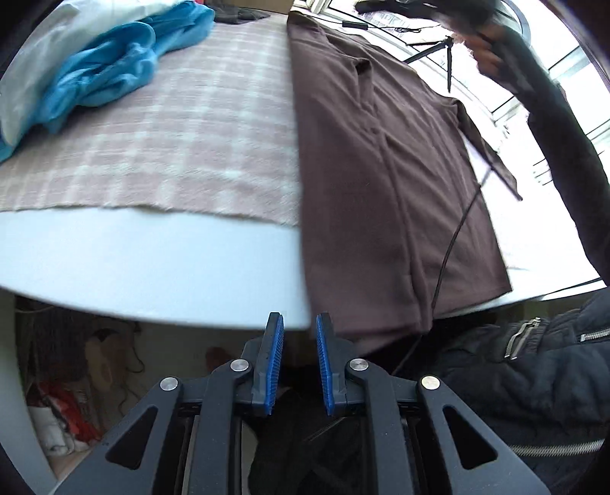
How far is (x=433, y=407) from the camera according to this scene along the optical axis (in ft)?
0.173

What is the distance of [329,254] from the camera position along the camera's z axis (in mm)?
189

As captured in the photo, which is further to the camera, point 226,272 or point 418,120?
point 418,120

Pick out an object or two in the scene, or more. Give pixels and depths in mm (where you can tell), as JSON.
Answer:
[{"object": "brown shirt", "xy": [381, 171], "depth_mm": 212}, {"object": "black cable", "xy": [451, 244]}, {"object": "checked cloth", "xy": [171, 133], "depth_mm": 186}]

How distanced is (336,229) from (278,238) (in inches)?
1.92

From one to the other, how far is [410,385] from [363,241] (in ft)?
0.464

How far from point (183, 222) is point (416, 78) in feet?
1.696

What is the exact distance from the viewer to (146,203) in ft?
0.527

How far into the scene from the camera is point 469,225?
0.857 feet

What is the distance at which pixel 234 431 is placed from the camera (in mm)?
50

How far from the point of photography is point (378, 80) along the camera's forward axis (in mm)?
299

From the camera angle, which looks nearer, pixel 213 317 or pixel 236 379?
pixel 236 379

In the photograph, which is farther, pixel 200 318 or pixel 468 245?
pixel 468 245

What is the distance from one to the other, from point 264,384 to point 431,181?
281 mm

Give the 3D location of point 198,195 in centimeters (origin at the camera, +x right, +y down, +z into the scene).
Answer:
(-8.4, -4.9, 17.4)

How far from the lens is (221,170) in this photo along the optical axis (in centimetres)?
18.5

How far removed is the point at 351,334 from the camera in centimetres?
17.2

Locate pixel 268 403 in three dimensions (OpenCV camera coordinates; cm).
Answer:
(-1.1, 4.7, 6.4)
